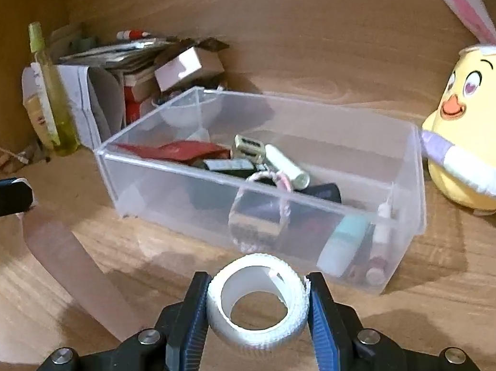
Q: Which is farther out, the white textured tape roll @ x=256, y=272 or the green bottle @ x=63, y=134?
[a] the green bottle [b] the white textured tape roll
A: a
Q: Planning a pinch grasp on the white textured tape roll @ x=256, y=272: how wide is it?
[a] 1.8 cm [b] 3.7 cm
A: b
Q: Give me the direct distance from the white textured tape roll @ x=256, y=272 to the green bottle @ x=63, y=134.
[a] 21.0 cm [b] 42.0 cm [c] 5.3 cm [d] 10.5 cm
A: b
